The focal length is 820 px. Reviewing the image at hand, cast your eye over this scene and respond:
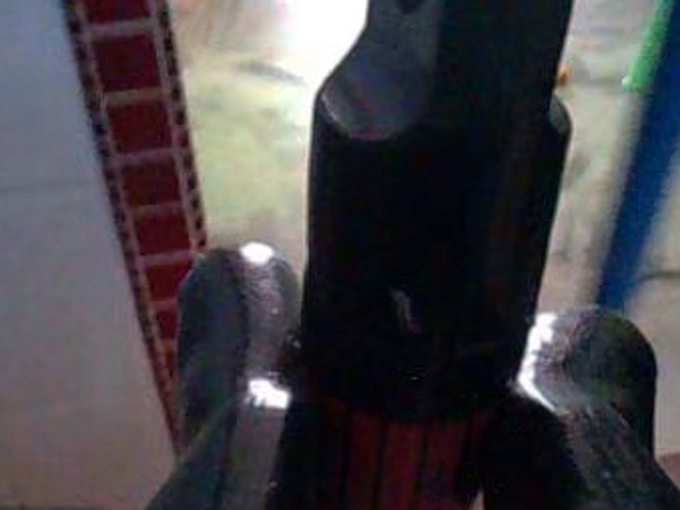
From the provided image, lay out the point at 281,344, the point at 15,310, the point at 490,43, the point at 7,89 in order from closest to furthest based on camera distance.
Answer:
the point at 490,43, the point at 281,344, the point at 7,89, the point at 15,310

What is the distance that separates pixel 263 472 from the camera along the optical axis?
69mm

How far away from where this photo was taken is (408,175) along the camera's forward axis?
0.07 m

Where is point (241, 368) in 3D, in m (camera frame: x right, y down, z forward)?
(-0.010, 0.012, 0.083)

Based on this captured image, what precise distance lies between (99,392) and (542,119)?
0.77 meters

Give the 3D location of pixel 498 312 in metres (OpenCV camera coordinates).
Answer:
(0.014, 0.005, 0.074)

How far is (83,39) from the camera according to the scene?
58.2 centimetres

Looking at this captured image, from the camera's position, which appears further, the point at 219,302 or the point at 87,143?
the point at 87,143

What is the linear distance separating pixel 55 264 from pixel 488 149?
67.4cm

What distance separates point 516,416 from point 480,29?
1.48 inches

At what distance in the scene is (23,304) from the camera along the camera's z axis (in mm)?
709

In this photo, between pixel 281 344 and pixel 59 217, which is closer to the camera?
pixel 281 344

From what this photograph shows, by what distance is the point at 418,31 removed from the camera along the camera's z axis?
0.07 meters

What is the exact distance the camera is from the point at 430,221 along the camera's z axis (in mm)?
68

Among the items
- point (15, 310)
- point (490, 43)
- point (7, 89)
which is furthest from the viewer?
point (15, 310)

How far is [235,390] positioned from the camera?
0.08 meters

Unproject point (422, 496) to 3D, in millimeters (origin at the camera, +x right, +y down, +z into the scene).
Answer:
(9, 26, 87)

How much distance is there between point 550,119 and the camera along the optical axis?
2.64 inches

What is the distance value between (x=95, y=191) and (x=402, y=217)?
24.61 inches

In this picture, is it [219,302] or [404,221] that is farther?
[219,302]

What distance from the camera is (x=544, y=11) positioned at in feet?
0.21

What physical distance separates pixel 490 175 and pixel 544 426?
0.03 metres

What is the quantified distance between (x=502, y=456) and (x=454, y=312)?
0.066 ft
